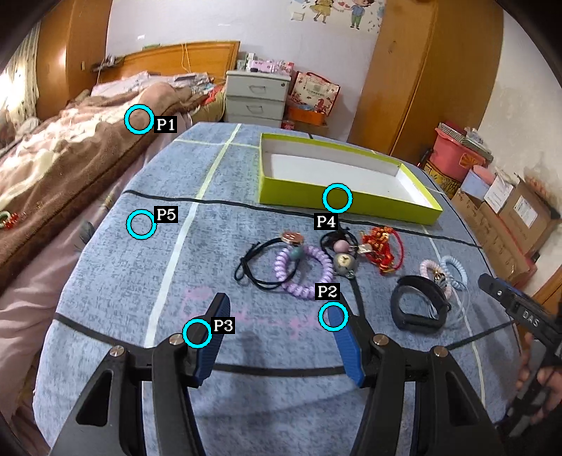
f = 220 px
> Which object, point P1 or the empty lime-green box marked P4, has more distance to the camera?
point P1
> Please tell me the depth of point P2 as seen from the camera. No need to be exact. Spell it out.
eleven centimetres
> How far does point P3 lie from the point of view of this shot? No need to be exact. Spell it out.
eight centimetres
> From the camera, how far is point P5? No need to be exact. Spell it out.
eighteen centimetres
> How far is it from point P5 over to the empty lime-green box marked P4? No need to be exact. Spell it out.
twenty-one centimetres
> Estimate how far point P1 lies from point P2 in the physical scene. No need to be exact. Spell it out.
eighty-four centimetres
